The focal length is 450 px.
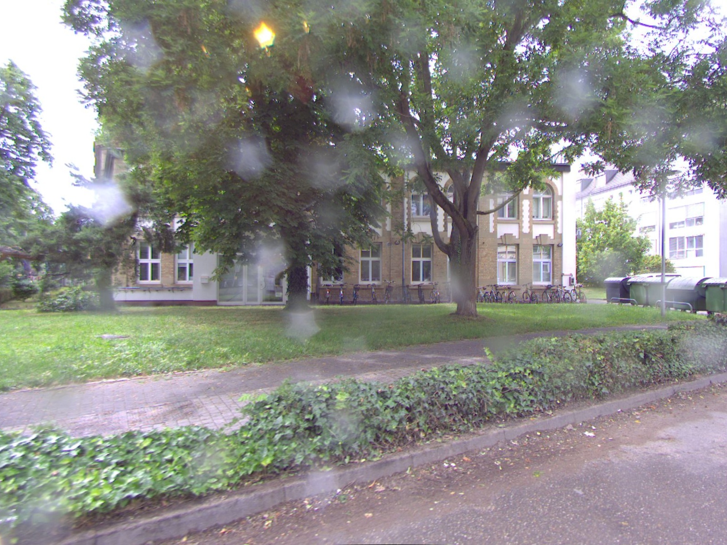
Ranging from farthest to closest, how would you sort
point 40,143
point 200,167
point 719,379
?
point 40,143 > point 200,167 > point 719,379

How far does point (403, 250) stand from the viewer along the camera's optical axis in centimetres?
2498

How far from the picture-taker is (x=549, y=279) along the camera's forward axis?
25.6m

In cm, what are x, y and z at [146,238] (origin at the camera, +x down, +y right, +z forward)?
(-145, -958, 2048)

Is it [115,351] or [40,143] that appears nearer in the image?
[115,351]

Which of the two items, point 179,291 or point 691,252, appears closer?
point 179,291

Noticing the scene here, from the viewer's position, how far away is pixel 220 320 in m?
12.9

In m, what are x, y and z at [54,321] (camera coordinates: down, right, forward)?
(1.30, -8.55, 13.02)

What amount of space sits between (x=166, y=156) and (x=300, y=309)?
21.5ft

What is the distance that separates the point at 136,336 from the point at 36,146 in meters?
28.0

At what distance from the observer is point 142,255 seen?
99.1 ft

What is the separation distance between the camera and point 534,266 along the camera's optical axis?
26002 millimetres

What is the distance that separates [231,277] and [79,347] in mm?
16752

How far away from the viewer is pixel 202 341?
8.62m

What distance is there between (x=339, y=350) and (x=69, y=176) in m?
16.5

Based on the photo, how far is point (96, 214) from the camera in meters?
17.6

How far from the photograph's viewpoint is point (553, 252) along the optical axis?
25.4 m

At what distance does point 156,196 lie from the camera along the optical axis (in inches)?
660

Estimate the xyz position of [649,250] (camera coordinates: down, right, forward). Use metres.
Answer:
(-2.16, 29.44, 44.25)

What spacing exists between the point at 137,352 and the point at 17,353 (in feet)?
5.84

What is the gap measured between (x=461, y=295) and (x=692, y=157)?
6792 millimetres

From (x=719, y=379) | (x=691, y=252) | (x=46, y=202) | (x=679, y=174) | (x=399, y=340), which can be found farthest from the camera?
(x=46, y=202)

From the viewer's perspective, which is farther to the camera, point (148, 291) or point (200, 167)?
point (148, 291)
